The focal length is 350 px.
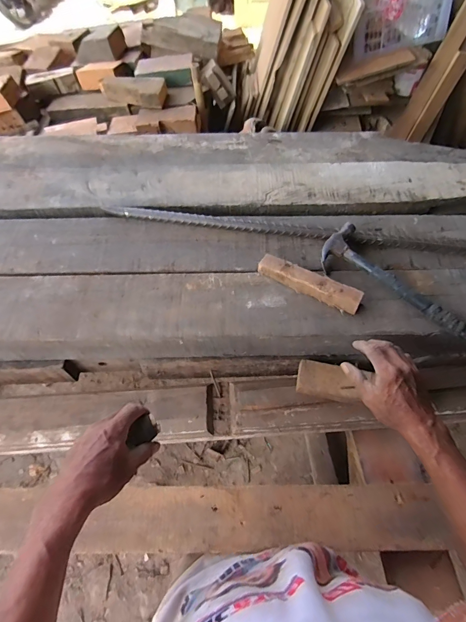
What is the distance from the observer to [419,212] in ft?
2.58

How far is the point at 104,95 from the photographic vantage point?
125.2cm

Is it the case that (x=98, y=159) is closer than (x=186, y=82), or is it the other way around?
(x=98, y=159)

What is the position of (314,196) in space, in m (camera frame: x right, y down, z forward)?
(0.186, -0.261, 0.780)

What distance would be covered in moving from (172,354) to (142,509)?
10.33 inches

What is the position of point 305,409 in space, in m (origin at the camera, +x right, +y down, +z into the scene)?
(0.137, 0.185, 0.654)

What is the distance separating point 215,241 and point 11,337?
1.378 feet

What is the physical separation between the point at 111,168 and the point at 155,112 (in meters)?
0.50

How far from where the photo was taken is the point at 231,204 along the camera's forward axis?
78.0 cm

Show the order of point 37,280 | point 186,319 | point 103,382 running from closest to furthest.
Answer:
point 186,319 < point 37,280 < point 103,382

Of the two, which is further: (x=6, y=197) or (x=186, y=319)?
(x=6, y=197)

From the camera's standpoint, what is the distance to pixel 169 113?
1.21 metres

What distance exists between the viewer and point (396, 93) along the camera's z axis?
1316 millimetres

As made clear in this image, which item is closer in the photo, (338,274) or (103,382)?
(338,274)

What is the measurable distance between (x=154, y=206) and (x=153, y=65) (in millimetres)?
864

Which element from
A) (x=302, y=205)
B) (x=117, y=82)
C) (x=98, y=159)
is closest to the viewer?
(x=302, y=205)

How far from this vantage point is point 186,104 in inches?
48.37

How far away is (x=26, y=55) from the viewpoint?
139.4 cm

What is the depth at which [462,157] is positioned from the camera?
0.85 metres

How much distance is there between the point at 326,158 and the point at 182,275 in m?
0.51

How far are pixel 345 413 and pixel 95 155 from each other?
860 millimetres

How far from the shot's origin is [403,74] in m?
1.24

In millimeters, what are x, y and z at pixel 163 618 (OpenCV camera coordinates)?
(-91, 408, 474)
